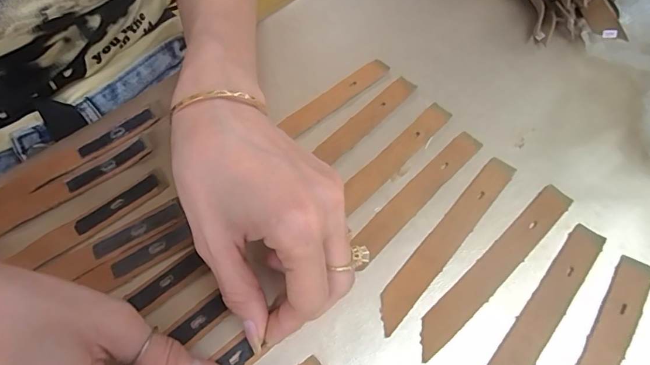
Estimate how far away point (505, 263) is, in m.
0.229
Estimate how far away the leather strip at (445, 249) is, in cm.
24.0
